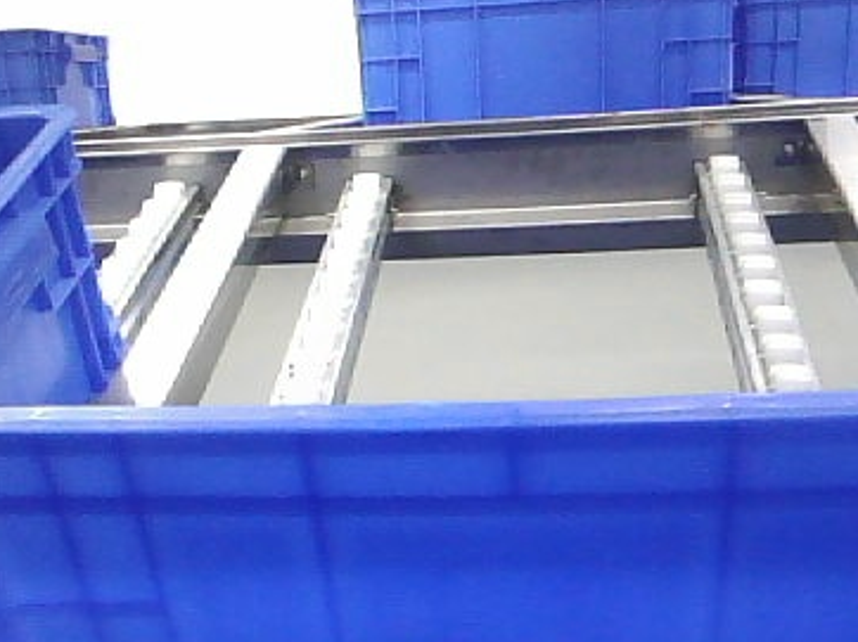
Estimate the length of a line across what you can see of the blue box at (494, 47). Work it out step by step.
Physical span: about 42.4 cm
Endpoints: (360, 58), (732, 30)
Apparent span = sqrt((732 - 360)^2 + (58 - 30)^2) = 373 px
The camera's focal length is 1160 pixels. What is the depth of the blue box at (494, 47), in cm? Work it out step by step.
Depth = focal length * physical span / apparent span = 1160 * 42.4 / 373 = 131.9 cm
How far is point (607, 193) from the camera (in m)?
1.033
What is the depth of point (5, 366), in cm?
59.2
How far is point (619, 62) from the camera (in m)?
1.353
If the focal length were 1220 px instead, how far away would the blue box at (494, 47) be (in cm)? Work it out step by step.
Depth = focal length * physical span / apparent span = 1220 * 42.4 / 373 = 138.7 cm
